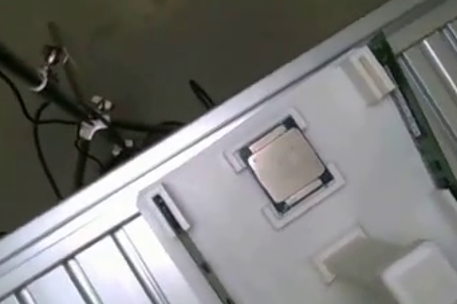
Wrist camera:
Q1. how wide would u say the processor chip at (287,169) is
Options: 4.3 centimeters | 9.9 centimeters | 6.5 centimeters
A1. 4.3 centimeters

